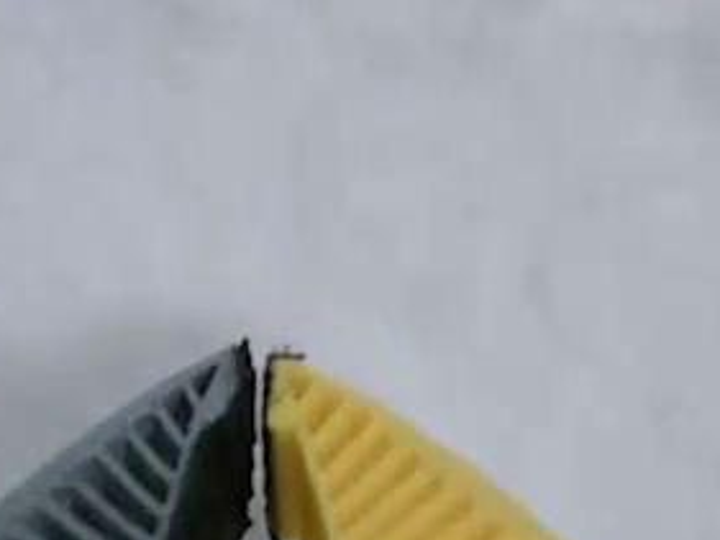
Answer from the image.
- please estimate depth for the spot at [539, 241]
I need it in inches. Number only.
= 5
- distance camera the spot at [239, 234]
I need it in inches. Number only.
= 6
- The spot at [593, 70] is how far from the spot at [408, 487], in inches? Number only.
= 2
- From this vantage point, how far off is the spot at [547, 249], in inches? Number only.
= 5
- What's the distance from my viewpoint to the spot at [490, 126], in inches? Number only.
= 5
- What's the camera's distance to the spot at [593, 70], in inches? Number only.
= 5
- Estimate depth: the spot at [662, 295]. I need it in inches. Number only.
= 5
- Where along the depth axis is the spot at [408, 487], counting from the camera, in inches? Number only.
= 4
